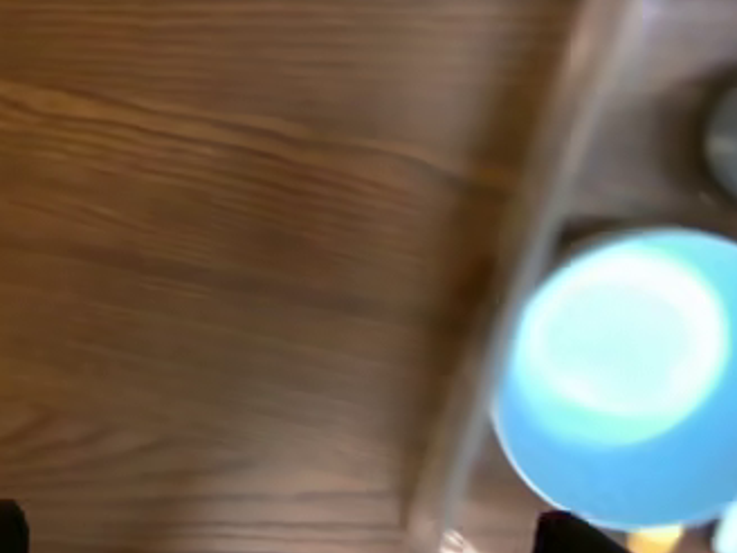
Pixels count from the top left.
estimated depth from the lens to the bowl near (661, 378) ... 33cm
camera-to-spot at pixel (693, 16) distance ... 32cm
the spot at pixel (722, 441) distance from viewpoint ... 32cm
